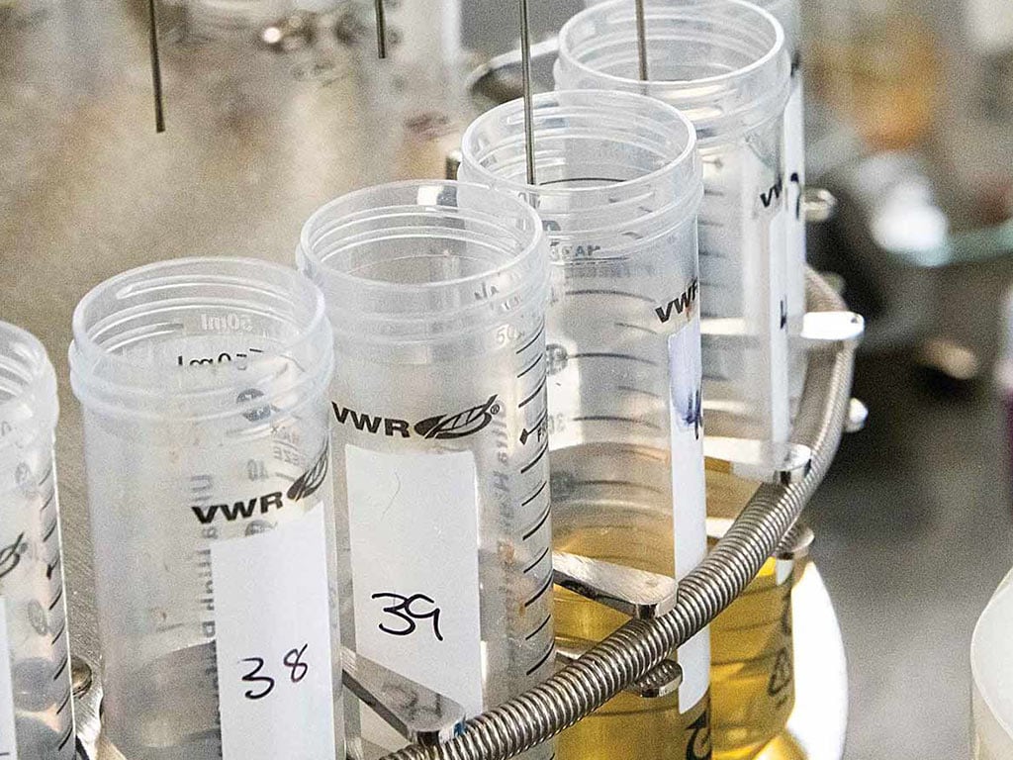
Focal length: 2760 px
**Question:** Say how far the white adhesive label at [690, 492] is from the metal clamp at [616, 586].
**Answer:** 0.020 meters

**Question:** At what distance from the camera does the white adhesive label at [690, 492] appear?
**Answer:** 0.373 meters

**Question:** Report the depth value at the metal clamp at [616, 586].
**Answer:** 0.361 meters

